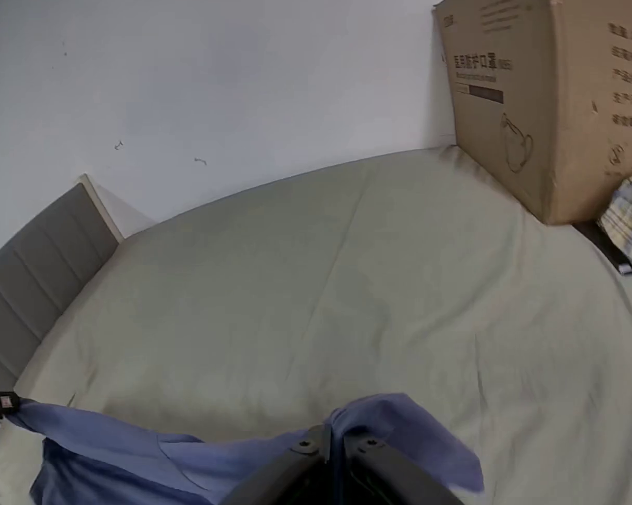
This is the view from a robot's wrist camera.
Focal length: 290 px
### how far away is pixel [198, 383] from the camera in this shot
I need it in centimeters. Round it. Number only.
36

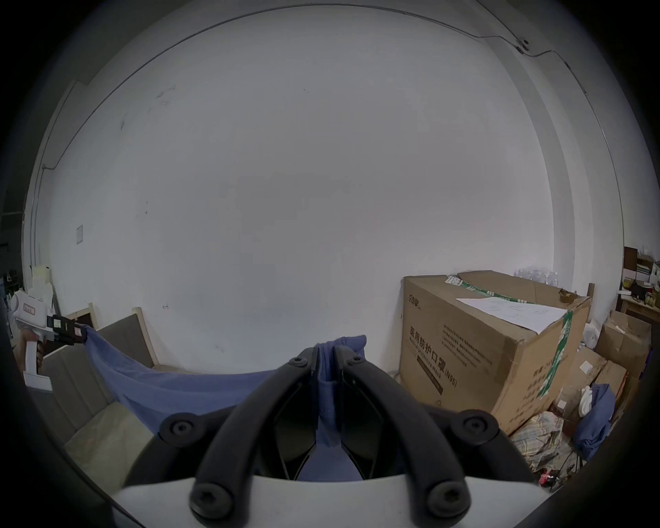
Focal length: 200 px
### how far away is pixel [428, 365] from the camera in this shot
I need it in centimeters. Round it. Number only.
56

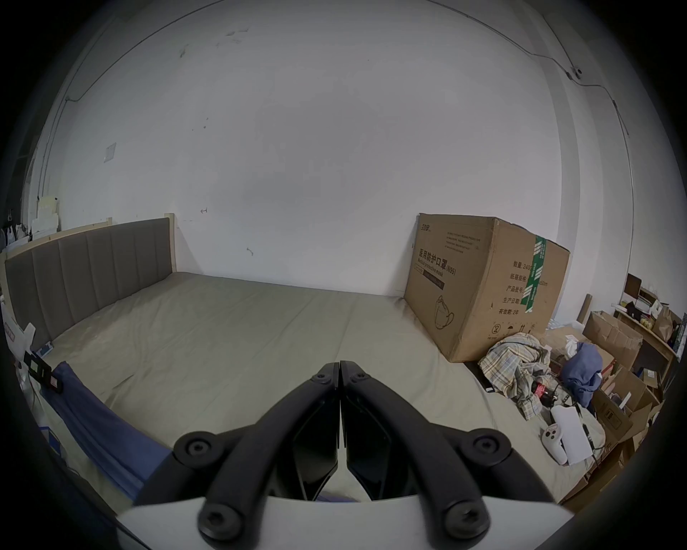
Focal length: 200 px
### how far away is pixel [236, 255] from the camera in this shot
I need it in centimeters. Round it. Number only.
106

